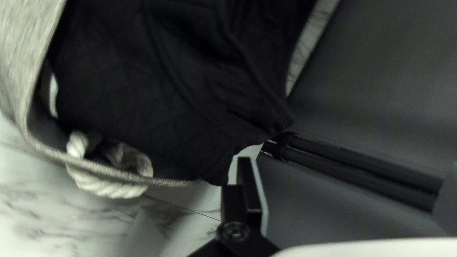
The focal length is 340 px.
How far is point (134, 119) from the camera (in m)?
0.258
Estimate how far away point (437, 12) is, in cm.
45.5
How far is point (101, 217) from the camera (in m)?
0.437
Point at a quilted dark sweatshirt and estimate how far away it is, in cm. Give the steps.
Location: (169, 54)
Edge pixels: (58, 85), (284, 85)
Size in pixels = 284 − 58 = 226 px
True size ≈ 19.4 cm
Depth = focal length × true size ÷ size in pixels = 340 × 19.4 ÷ 226 = 29.2 cm
